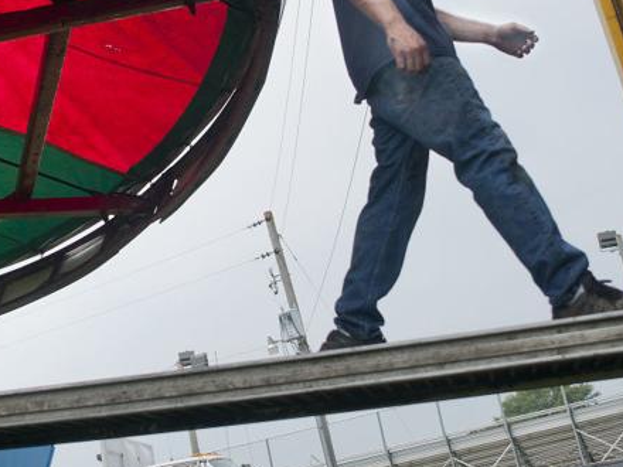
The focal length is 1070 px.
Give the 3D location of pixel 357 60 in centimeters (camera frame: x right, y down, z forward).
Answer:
(19, -72, 445)

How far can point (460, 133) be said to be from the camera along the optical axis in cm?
417

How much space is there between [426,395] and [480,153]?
3.37ft

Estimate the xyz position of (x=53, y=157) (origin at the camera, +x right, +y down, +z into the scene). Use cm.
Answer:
(-195, -57, 791)

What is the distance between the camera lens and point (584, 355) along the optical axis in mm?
3272

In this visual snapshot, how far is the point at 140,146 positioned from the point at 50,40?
1.91 m

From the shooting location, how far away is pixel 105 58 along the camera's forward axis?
7016 millimetres

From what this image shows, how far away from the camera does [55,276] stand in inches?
359

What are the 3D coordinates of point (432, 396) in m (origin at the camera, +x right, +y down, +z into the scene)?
(0.40, 0.54, 3.63)

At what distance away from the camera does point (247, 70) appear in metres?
6.49

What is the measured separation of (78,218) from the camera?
329 inches

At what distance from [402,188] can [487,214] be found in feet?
1.37

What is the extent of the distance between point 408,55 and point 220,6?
2.52m

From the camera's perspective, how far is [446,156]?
4195 millimetres

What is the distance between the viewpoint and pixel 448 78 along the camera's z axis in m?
4.28

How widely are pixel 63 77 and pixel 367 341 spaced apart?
3.98 m

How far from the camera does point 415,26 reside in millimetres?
4385

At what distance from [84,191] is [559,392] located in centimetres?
5024
